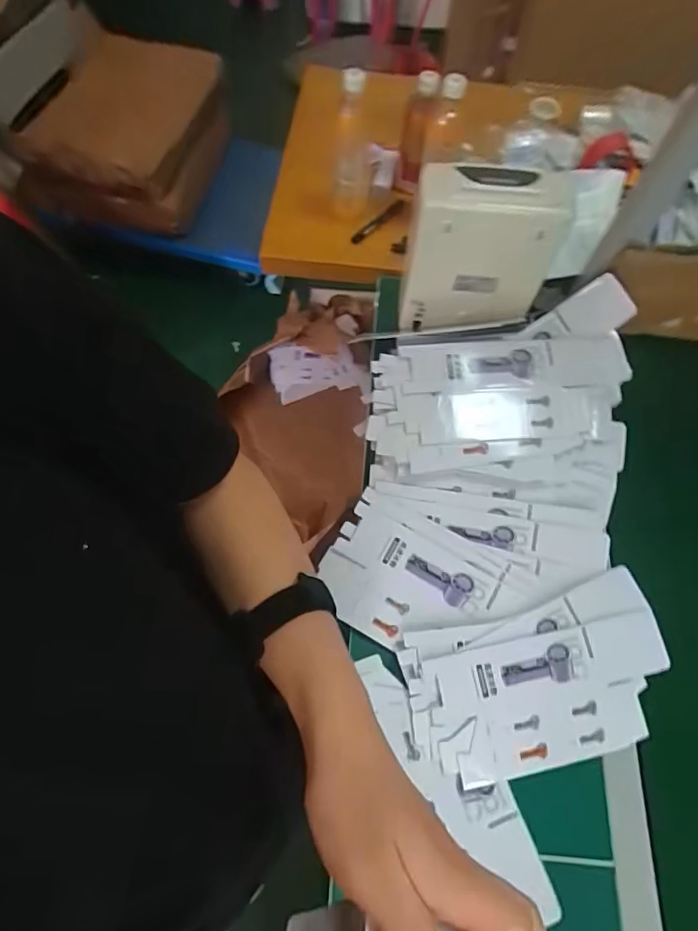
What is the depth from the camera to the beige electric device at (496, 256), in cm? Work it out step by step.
Edge pixels: (407, 238), (564, 238)
Physical size across the view ≈ 22.3 cm
Apparent size = 564 − 407 = 157 px
Focal length ≈ 490 px
Depth = focal length × physical size / apparent size = 490 × 22.3 / 157 = 69.6 cm
